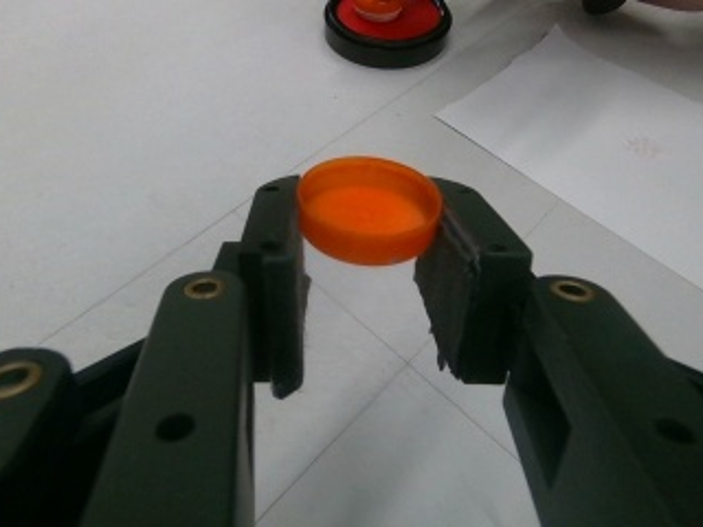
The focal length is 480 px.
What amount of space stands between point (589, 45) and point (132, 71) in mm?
248

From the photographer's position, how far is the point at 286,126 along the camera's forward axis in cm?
22.2

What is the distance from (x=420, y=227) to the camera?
3.94 inches

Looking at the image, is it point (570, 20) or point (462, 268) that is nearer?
point (462, 268)

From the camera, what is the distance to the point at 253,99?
0.759ft

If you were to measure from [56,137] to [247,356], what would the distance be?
0.198 metres

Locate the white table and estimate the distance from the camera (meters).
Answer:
(64, 143), 0.208 meters

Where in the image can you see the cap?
[370, 209]

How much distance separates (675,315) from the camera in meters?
0.176

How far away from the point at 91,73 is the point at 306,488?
0.226 metres

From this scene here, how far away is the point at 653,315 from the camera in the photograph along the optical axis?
0.176 meters

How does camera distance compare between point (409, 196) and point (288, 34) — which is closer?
point (409, 196)

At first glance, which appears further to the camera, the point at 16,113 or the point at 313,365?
the point at 16,113

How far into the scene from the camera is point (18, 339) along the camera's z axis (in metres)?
0.155

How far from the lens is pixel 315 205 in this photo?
0.358 feet

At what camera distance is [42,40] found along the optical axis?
25.0cm

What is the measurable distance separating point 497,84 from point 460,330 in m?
0.196

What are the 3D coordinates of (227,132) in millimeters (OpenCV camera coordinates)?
(-58, -60, 217)

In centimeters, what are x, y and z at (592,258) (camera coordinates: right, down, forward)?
(9.3, -0.2, 18.9)
